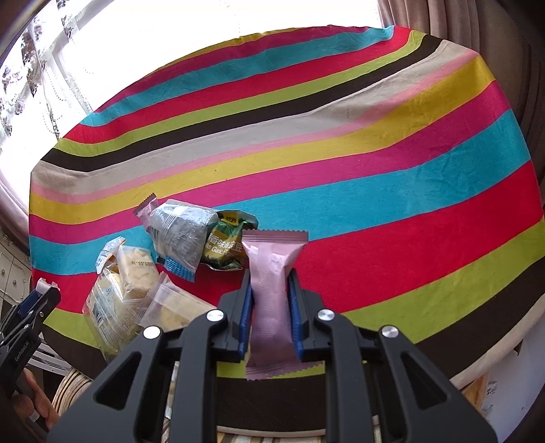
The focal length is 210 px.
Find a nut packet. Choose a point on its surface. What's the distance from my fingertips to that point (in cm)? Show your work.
Where the fingertips would meet: pixel (273, 282), depth ≈ 12.9 cm
Nut packet: pixel (224, 253), depth ≈ 16.8 cm
Ahead = object depth - fingertip depth = 16.8 - 12.9 = 3.9 cm
Right of the fingertips ≈ -4.0 cm
Down from the fingertips ≈ -1.3 cm
Distance = √(ahead² + right² + down²) = √(3.9² + (-4.0)² + (-1.3)²) = 5.7 cm
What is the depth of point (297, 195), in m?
0.220
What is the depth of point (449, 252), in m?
0.142
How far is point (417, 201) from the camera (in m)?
0.181
